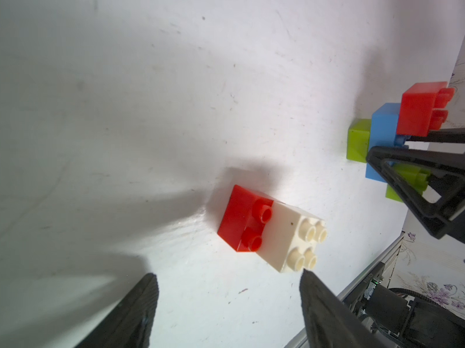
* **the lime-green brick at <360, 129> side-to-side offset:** right 4.9 in
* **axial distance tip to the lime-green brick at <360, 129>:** 4.7 in
